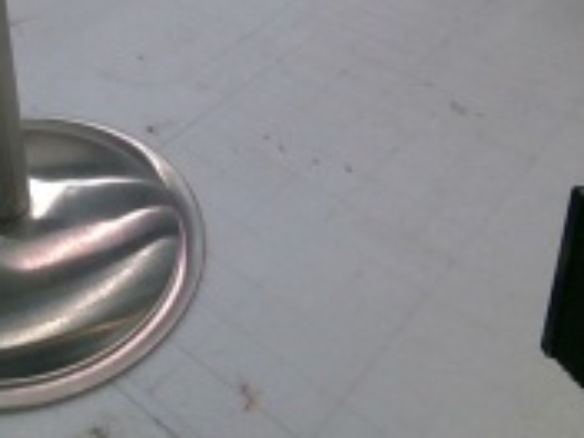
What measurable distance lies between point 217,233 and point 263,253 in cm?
2.0

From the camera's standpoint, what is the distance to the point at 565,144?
14.03 inches

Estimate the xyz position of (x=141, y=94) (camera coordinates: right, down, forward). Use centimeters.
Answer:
(-7.3, -6.0, 34.0)

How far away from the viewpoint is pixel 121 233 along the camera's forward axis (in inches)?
10.71

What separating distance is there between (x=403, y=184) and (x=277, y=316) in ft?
0.303

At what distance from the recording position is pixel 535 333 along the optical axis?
27.8 centimetres

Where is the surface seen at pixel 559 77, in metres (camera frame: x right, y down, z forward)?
(0.129, -0.072, 0.393)

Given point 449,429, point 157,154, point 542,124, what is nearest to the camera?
point 449,429

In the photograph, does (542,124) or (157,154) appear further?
(542,124)

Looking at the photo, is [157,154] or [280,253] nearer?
[280,253]

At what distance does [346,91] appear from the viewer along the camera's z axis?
364 millimetres

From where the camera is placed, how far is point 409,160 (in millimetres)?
333

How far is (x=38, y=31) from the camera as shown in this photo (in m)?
0.366

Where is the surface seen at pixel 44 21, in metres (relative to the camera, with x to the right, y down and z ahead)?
(-0.135, -0.109, 0.374)

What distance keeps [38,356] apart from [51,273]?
3.3 centimetres

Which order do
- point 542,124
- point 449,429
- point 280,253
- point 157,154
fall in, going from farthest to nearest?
point 542,124, point 157,154, point 280,253, point 449,429

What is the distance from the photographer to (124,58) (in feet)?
1.181

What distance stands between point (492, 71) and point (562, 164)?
7.0 centimetres

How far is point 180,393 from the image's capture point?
0.237 meters

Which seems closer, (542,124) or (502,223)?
(502,223)

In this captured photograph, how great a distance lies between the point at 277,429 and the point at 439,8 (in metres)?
0.283

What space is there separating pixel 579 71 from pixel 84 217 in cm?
26.6

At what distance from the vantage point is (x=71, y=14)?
0.382 m
